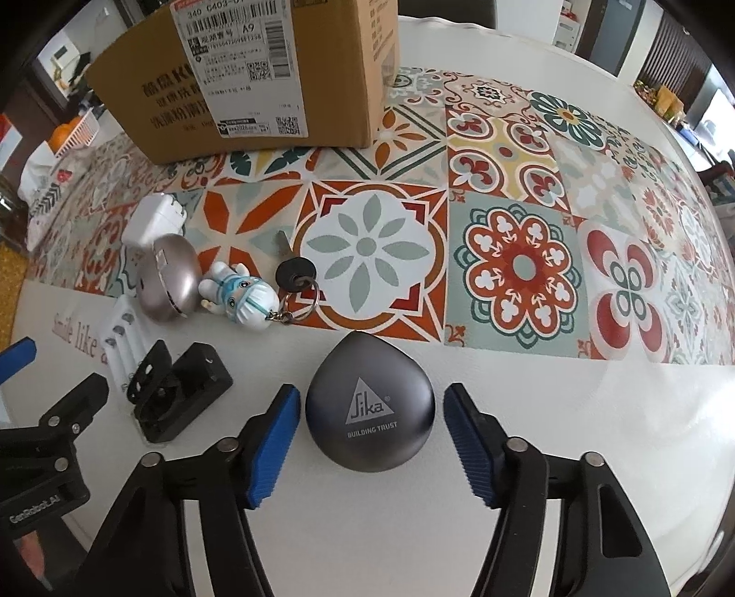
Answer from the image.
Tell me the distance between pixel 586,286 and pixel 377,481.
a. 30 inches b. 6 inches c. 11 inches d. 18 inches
b

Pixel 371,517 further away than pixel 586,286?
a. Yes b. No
b

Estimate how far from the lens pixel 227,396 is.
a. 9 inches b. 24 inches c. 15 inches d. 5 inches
d

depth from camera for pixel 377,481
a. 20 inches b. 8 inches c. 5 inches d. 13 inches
c

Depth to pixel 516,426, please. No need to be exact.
5 inches.

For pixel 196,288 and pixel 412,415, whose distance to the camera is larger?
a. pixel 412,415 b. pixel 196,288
b

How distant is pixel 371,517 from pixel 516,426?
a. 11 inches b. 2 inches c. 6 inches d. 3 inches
d

